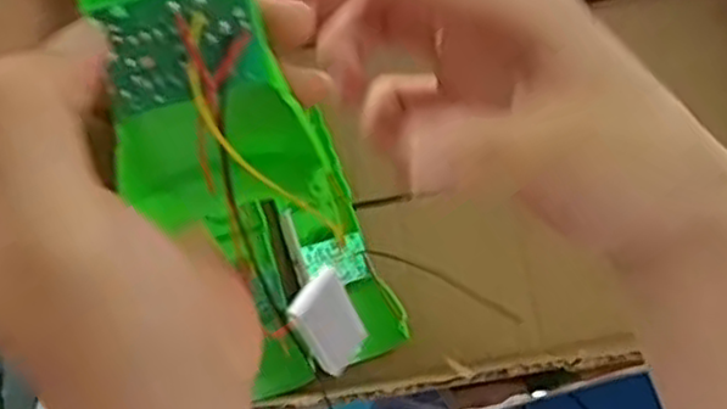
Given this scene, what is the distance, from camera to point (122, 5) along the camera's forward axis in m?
0.192

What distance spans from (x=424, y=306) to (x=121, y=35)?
312 millimetres

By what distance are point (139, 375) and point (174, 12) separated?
81 millimetres

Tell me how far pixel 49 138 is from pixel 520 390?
1.033 ft

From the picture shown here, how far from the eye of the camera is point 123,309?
179 mm

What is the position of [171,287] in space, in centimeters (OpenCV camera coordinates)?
(-4.2, 1.8, 18.5)

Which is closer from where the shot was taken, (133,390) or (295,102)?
(133,390)

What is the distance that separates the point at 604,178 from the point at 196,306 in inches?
4.70

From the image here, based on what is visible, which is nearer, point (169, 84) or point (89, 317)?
point (89, 317)

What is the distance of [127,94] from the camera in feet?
0.655

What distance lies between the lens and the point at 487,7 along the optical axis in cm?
24.1

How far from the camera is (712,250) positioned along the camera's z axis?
268 millimetres

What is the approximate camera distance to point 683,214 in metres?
0.257

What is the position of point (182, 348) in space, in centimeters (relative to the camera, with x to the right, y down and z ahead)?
(-4.1, 3.3, 19.2)

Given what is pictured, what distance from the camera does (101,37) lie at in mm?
190

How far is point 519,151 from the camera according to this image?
0.226m

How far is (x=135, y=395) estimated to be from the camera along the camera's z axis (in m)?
0.191

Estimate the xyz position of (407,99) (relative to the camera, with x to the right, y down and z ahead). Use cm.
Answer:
(1.5, -3.6, 30.4)
